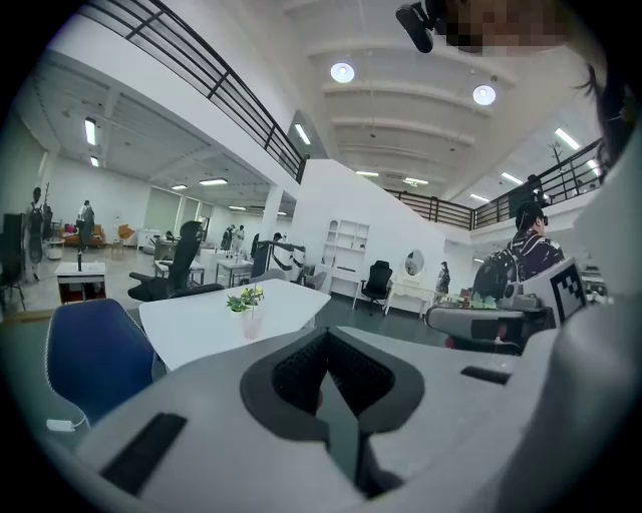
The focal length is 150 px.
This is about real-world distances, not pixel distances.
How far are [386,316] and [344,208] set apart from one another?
258.8 centimetres

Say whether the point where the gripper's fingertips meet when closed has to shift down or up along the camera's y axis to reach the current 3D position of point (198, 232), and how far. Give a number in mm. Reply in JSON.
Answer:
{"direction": "up", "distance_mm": 255}

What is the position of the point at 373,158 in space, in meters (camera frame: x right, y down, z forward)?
(2.360, -4.422, 6.109)

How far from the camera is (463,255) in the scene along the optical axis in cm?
426.4

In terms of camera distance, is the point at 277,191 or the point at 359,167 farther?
the point at 359,167

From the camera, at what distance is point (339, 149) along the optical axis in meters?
6.08

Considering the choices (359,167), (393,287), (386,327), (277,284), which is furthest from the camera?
(359,167)

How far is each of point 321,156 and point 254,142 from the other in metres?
4.43

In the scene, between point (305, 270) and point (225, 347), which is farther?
point (305, 270)

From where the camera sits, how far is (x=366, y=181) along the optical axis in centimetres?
341.6

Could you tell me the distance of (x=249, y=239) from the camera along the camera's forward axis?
5688mm

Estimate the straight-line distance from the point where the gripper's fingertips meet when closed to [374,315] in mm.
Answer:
3158

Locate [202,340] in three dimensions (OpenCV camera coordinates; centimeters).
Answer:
(-42.0, 30.1, 40.5)

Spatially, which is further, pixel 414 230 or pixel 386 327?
pixel 414 230

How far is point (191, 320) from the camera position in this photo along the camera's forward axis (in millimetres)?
476

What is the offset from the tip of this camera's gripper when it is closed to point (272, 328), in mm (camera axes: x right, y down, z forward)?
(-232, 278, 512)

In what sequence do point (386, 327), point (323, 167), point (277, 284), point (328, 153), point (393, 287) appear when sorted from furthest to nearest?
point (328, 153) → point (323, 167) → point (393, 287) → point (386, 327) → point (277, 284)

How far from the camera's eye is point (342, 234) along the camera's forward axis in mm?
3454

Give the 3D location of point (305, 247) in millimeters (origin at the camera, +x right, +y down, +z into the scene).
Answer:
(-414, -159, 3673)

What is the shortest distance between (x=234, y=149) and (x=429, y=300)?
15.163 feet

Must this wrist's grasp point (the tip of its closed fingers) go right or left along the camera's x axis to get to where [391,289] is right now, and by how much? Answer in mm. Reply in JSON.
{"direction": "right", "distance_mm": 1408}

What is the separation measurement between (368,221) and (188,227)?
3.26 metres

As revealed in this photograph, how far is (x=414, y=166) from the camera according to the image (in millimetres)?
5667

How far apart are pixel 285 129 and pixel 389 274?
14.113 feet

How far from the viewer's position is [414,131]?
3907 mm

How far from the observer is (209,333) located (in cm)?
45.4

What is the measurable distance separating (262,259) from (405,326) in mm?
2968
